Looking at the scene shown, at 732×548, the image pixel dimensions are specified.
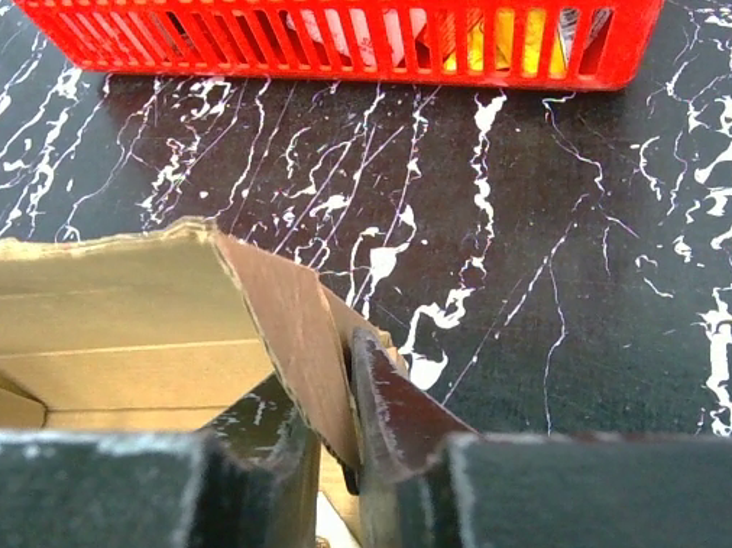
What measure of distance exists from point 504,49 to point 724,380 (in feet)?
0.608

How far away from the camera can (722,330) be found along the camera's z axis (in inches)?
9.07

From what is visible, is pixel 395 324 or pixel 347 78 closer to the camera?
pixel 395 324

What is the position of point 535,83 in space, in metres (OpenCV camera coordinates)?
(0.090, -0.101, 0.303)

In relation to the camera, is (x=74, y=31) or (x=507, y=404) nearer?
(x=507, y=404)

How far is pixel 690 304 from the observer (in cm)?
23.8

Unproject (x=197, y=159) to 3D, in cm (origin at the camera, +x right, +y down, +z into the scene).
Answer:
(-10.5, -7.1, 34.7)

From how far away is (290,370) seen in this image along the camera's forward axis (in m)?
0.093

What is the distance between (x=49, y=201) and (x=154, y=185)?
0.075m

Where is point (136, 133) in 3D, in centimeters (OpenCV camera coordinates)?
(-15.4, -9.4, 37.4)

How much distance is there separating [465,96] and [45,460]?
327 mm

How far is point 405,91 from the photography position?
1.121 feet

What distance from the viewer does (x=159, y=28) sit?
0.346 meters

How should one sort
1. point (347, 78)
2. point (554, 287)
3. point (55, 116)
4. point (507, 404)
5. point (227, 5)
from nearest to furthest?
point (507, 404) < point (554, 287) < point (227, 5) < point (347, 78) < point (55, 116)

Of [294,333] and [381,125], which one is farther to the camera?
[381,125]

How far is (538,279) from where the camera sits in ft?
0.847

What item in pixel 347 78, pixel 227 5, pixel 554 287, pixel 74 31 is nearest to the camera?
pixel 554 287

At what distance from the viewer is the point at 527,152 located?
0.298m

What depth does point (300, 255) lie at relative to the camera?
0.958 feet

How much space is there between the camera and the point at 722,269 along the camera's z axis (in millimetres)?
244

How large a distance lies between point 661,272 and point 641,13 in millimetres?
114

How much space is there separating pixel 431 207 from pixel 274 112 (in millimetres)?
131

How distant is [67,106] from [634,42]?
37.4cm
